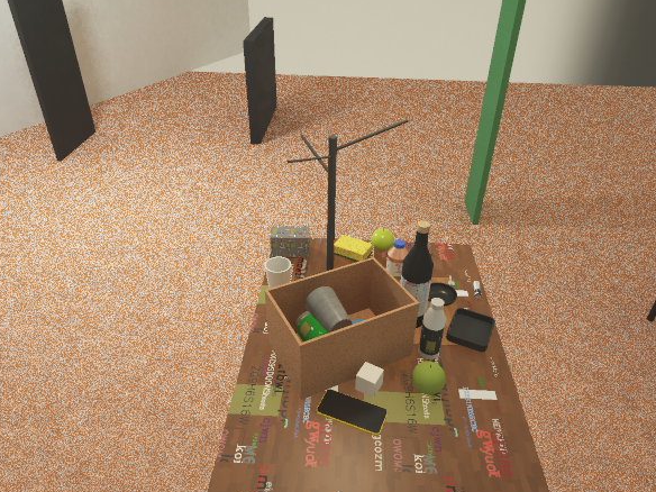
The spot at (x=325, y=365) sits 110 cm from the camera.
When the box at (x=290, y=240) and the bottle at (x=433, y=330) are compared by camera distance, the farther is the box.
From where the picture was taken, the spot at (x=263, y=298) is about 141 cm away.
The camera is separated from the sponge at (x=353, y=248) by 155 cm.
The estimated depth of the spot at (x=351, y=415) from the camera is 108 cm.
